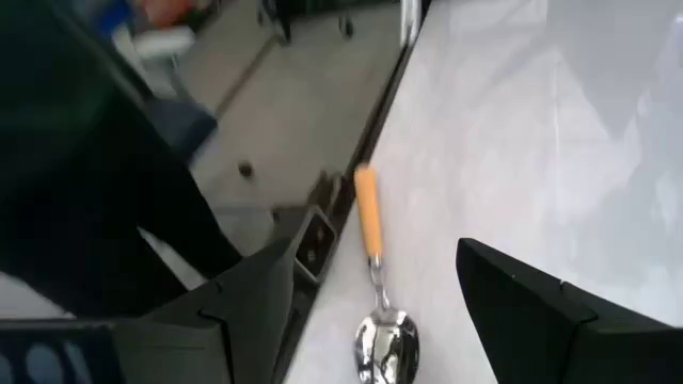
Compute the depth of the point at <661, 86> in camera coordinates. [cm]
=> 28.5 centimetres.
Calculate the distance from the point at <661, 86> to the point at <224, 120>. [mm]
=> 2002 millimetres.
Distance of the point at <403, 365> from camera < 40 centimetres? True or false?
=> True.
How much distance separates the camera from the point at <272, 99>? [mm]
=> 1975 millimetres.
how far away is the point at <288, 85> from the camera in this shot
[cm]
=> 200.8 centimetres.
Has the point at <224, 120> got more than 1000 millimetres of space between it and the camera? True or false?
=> True.
